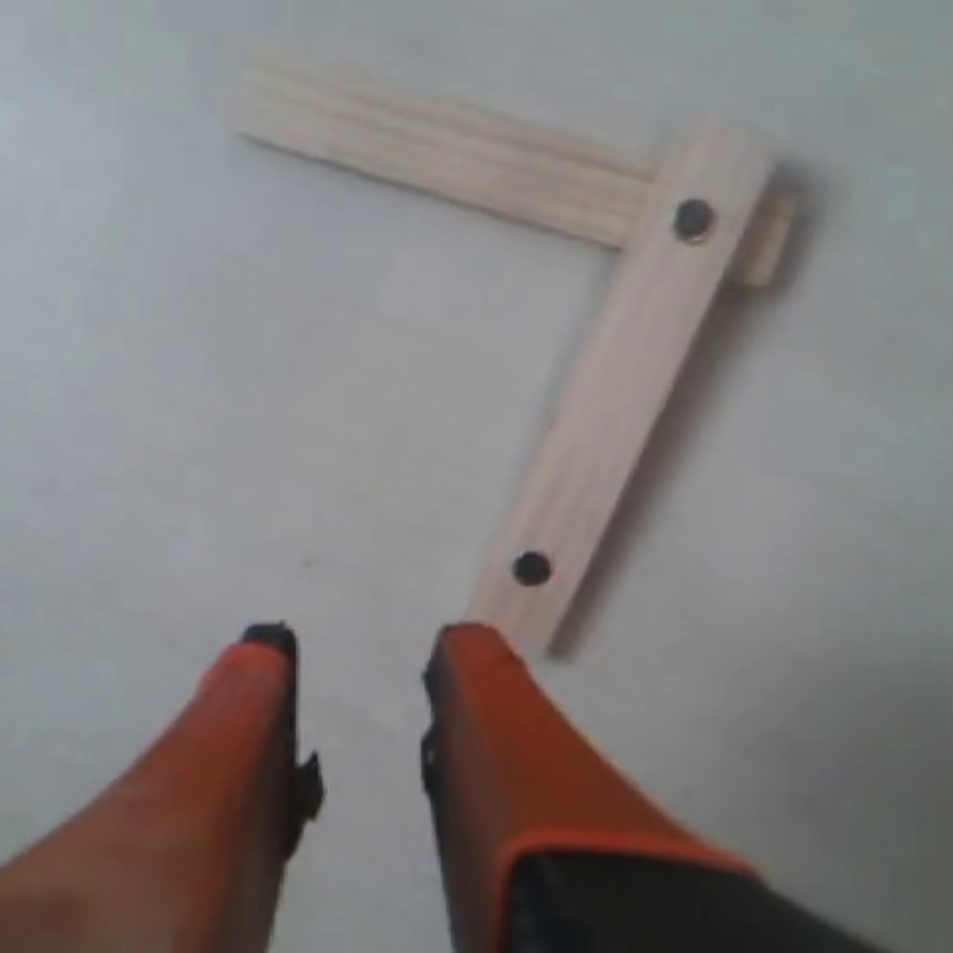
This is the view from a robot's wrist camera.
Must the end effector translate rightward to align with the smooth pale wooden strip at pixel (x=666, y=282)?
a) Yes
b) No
a
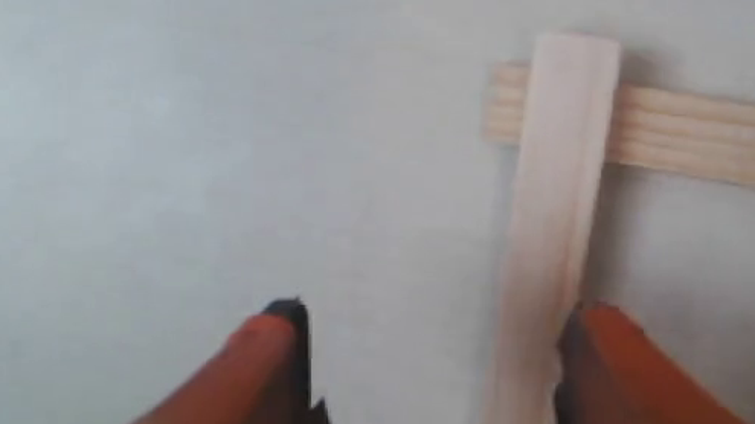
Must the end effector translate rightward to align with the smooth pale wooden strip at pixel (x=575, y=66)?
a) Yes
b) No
a
